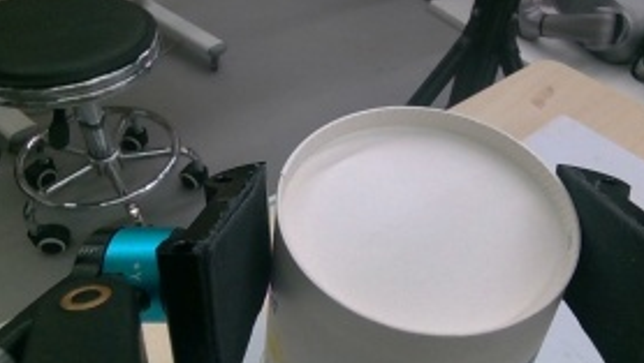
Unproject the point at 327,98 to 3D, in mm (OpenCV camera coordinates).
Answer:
(21, -251, 1538)

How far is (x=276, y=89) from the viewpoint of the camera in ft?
5.104

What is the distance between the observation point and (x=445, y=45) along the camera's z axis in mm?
1810

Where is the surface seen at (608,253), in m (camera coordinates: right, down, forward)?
(0.048, 0.012, 0.079)

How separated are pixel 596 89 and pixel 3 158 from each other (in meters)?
1.331

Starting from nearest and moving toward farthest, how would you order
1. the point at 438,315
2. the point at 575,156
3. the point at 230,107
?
the point at 438,315, the point at 575,156, the point at 230,107

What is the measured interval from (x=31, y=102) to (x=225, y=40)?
1.005 metres

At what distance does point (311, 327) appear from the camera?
0.080 meters

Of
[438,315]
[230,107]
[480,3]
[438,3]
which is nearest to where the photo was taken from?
[438,315]

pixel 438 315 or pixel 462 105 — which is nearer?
pixel 438 315

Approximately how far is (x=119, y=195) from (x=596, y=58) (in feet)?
5.093

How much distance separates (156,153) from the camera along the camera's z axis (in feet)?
3.721

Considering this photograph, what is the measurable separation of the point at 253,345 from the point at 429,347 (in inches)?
8.03

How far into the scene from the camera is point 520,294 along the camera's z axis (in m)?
0.075

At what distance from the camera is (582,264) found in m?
0.087

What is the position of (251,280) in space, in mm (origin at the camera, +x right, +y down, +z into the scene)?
(-12, 17, 87)

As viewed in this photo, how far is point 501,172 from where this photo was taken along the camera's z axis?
3.78 inches

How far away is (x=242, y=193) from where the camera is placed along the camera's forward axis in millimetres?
88

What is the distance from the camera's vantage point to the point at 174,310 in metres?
0.076

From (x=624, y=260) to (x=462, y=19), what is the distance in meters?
1.976

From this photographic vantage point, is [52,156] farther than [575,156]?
Yes

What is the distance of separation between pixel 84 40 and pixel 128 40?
0.222ft

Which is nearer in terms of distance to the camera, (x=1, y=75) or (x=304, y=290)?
(x=304, y=290)
